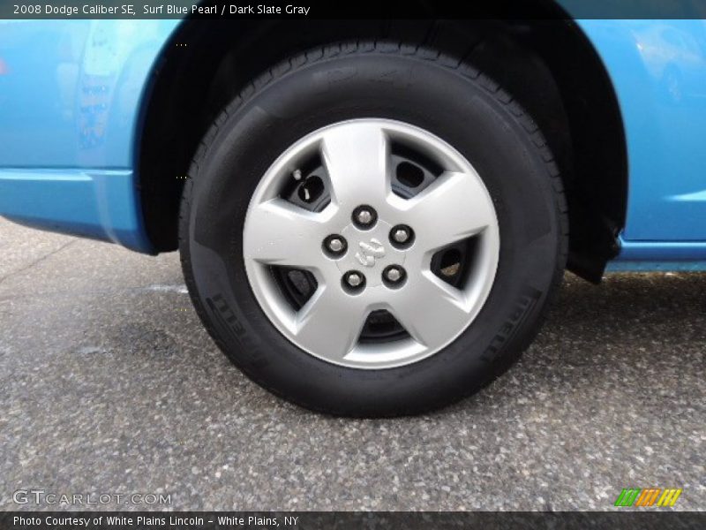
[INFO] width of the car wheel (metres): 0.63
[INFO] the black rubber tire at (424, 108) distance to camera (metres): 1.31
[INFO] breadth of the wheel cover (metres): 0.42
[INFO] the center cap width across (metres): 0.09
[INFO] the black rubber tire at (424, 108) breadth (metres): 0.63
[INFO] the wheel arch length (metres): 0.83
